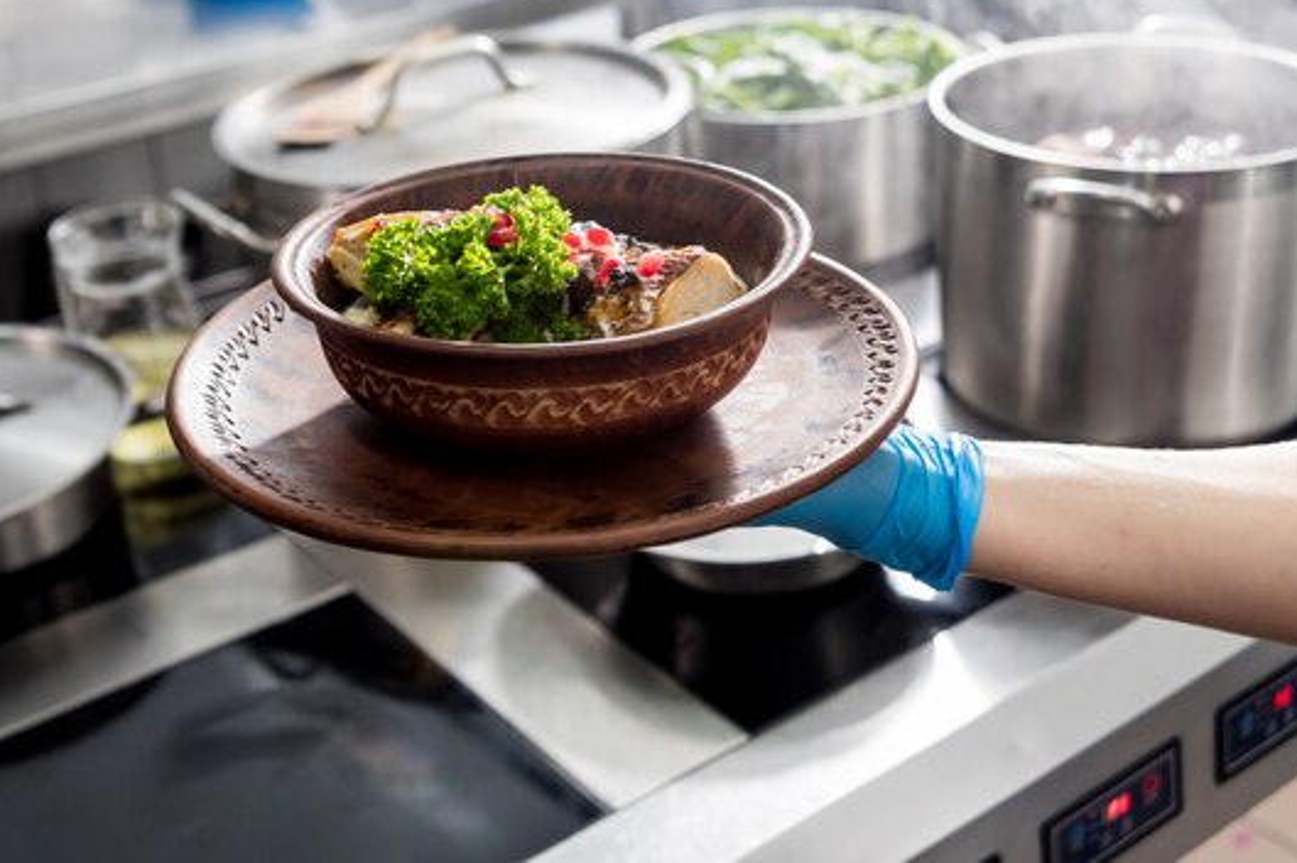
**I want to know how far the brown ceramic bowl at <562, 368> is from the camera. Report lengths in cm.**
91.8 centimetres.

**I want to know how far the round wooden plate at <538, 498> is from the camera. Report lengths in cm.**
93.4 centimetres.

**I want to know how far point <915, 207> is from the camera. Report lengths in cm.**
139.1 centimetres.

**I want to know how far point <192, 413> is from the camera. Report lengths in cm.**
96.8 centimetres.

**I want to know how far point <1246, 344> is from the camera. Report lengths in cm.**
121.8 centimetres.

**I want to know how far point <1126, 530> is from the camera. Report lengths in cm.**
106.7 centimetres.

